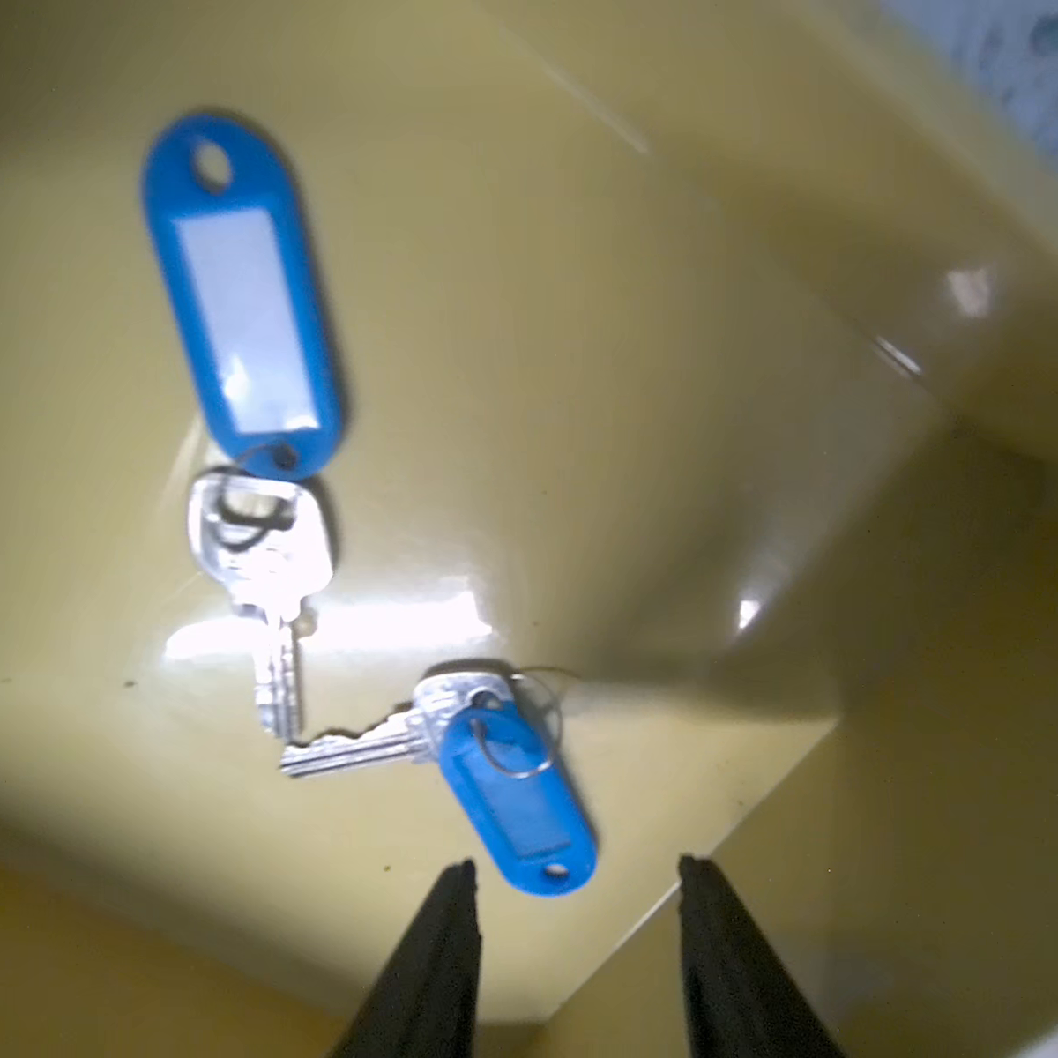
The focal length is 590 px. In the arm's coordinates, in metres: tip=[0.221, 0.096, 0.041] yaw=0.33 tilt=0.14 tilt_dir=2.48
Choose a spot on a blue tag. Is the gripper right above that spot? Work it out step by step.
Blue tag: at (511, 791)
Spot straight below the gripper: (579, 754)
Offset right in the image ≈ -0.014 m
Offset up in the image ≈ -0.006 m
Image right, in the arm's axes = (cos(yaw), sin(yaw)) = (cos(0.33), sin(0.33)) = (0.946, 0.324)
Image up, in the arm's axes = (-sin(yaw), cos(yaw)) = (-0.324, 0.946)
Move = offset right × image right + offset up × image up = -0.014 × (0.946, 0.324) + (-0.006) × (-0.324, 0.946) = (-0.011, -0.010) m
Target = tip + move = (0.221, 0.096) + (-0.011, -0.010) = (0.210, 0.086) m
Distance to move = √((-0.011)² + (-0.010)²) = 0.015 m
Lined up (within 0.02 m)? 0.015 < 0.02, so yes
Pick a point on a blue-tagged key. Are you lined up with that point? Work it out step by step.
Blue-tagged key: at (223, 211)
Spot straight below the gripper: (579, 754)
Offset right in the image ≈ -0.053 m
Offset up in the image ≈ 0.093 m
Image right, in the arm's axes = (cos(yaw), sin(yaw)) = (cos(0.33), sin(0.33)) = (0.946, 0.324)
Image up, in the arm's axes = (-sin(yaw), cos(yaw)) = (-0.324, 0.946)
Move = offset right × image right + offset up × image up = -0.053 × (0.946, 0.324) + 0.093 × (-0.324, 0.946) = (-0.080, 0.071) m
Target = tip + move = (0.221, 0.096) + (-0.080, 0.071) = (0.141, 0.167) m
Distance to move = √((-0.080)² + 0.071²) = 0.107 m
Lined up (within 0.02 m)? 0.107 ≥ 0.02, so no
